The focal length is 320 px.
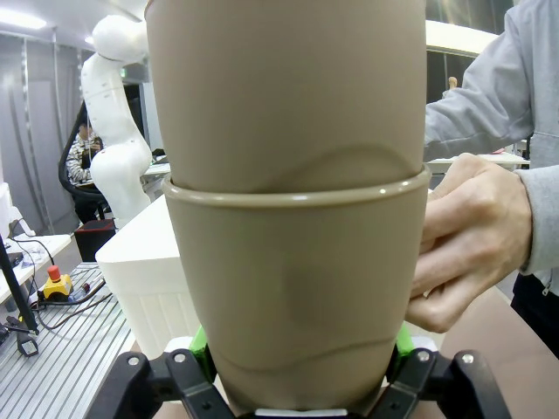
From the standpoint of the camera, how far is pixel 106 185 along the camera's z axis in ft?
2.238

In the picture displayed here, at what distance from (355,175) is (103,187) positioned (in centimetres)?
77.1

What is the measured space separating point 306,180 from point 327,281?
0.023 metres

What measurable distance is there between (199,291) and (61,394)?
64.2 centimetres

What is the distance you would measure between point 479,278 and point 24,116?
168.88 inches

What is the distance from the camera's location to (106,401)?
68mm

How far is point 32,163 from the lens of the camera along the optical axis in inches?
117.98

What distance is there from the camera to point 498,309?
1.351 feet

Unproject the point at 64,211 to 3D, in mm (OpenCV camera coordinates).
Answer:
(-3015, -140, 3682)

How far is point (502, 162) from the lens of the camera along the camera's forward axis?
1.621 metres

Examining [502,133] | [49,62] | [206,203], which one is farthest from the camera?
[49,62]

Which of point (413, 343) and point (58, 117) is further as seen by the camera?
point (58, 117)

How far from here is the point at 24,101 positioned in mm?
2661

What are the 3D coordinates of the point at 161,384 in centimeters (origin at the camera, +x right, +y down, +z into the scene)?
(-3.8, 5.2, 8.7)

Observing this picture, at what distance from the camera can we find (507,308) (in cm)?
40.7

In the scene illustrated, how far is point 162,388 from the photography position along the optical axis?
8.7cm

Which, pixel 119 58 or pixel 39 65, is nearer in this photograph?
pixel 119 58

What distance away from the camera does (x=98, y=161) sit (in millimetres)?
649

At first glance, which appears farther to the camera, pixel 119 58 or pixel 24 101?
pixel 24 101

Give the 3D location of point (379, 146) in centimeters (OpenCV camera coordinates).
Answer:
(2.1, -1.6, 6.2)

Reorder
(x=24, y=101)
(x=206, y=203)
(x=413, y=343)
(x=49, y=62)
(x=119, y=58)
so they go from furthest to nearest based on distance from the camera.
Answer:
(x=49, y=62) → (x=24, y=101) → (x=119, y=58) → (x=413, y=343) → (x=206, y=203)

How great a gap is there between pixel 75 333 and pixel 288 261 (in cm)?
81.0
